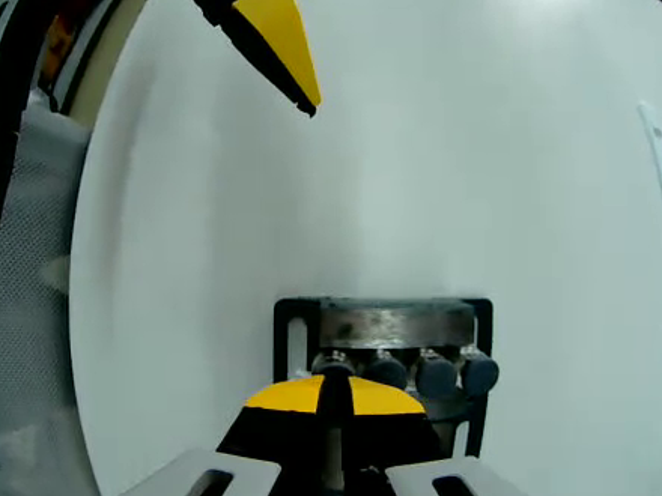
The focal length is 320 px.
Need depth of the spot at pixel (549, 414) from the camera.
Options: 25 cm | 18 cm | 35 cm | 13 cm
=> 18 cm
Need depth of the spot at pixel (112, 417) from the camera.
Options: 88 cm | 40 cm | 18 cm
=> 18 cm
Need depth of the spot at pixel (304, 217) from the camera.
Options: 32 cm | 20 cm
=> 20 cm
